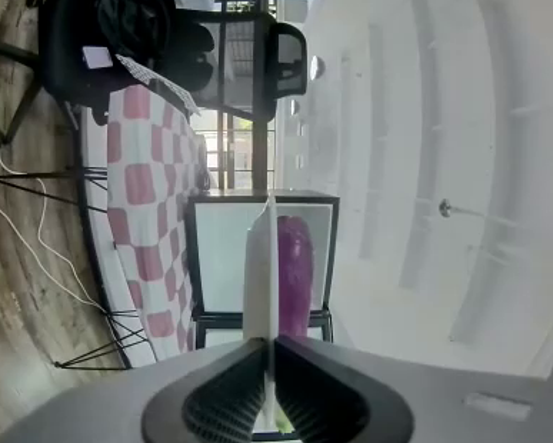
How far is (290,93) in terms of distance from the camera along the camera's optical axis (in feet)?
2.993

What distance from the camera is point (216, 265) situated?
2.306ft

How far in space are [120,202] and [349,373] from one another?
519mm

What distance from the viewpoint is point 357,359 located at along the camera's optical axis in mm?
72

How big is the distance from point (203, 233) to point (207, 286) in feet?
0.643

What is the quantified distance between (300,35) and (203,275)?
3.721 ft

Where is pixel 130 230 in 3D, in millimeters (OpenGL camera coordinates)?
(-332, -18, -431)

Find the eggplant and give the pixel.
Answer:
[295, 270]

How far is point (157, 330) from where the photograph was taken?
0.493 meters

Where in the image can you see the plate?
[259, 282]

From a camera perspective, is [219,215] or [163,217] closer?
[163,217]

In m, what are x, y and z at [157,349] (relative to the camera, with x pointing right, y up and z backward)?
(-0.335, -0.365, -0.502)

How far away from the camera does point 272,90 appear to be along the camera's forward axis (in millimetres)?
904

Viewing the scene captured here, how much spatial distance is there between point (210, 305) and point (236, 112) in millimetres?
819

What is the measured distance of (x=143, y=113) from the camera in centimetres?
39.3

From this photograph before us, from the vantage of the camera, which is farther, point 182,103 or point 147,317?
point 182,103

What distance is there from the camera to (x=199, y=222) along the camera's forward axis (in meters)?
0.666

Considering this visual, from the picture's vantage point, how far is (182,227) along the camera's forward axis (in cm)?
66.1

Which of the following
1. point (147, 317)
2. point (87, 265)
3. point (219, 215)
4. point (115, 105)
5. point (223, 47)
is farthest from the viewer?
point (87, 265)
